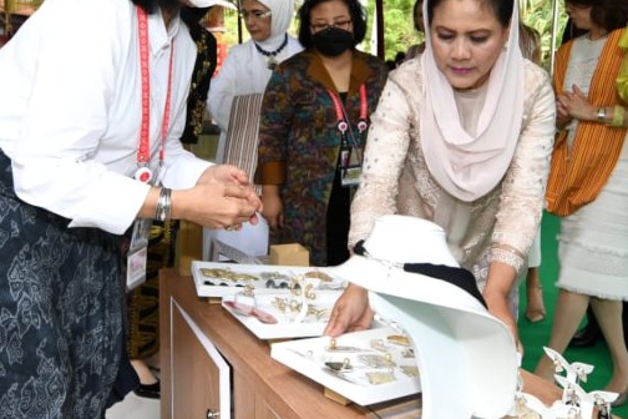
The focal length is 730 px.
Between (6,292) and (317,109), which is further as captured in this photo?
(317,109)

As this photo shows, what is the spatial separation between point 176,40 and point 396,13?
2089 cm

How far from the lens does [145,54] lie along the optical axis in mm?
1201

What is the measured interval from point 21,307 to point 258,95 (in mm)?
1387

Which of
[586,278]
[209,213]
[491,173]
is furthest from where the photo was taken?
[586,278]

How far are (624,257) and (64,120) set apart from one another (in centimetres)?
156

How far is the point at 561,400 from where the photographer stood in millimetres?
888

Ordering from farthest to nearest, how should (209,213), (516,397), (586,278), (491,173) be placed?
(586,278) > (491,173) > (209,213) > (516,397)

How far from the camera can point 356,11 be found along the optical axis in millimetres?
2251

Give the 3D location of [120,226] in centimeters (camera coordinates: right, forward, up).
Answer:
(-29, 113, -2)

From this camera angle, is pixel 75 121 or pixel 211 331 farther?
pixel 211 331

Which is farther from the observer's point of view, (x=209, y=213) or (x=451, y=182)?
(x=451, y=182)

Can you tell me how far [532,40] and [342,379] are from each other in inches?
72.4

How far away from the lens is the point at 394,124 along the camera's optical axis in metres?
1.41

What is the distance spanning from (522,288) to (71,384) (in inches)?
104

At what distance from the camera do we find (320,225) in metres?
2.17

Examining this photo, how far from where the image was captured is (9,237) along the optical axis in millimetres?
1254

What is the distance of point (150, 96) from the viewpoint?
1.24m

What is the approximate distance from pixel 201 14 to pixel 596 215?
1.28 m

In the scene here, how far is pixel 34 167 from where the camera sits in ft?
3.62

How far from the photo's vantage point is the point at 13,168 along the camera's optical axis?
1.20m

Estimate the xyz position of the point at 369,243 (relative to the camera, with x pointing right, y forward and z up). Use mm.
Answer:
(60, 779, -36)

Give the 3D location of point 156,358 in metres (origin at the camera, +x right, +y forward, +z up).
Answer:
(-0.55, 2.68, -0.53)
